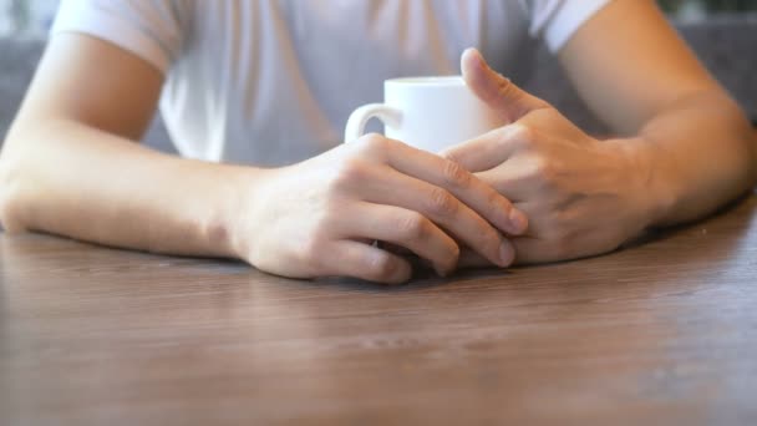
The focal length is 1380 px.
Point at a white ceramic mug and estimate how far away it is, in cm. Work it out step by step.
Position in the image: (426, 113)
Opposite edges: (350, 115), (494, 112)
Apparent size = √((494 − 350)² + (115 − 112)²) = 144 px
Physical size ≈ 10.3 cm
Depth = focal length × physical size ÷ apparent size = 1380 × 10.3 ÷ 144 = 98.7 cm
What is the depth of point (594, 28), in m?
1.321
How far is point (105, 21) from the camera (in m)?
1.242
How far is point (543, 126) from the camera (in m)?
0.992
